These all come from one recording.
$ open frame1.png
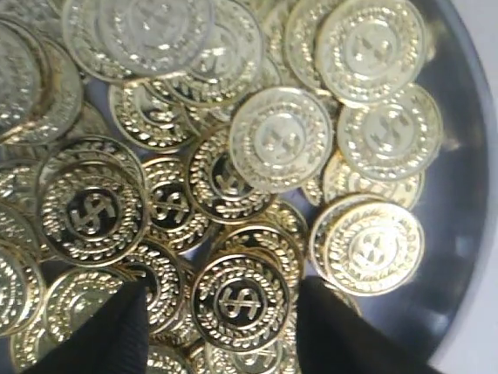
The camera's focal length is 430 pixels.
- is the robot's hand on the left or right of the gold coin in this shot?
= left
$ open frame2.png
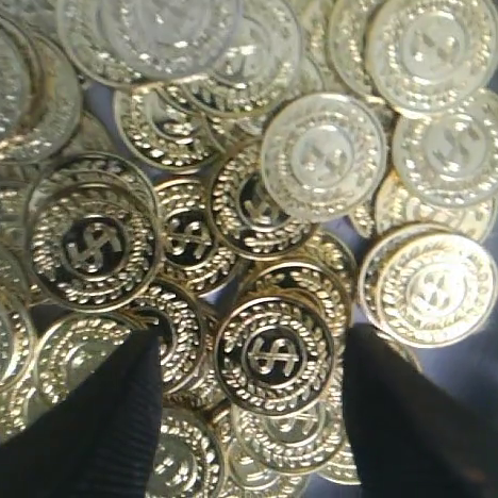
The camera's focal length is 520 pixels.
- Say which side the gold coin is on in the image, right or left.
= right
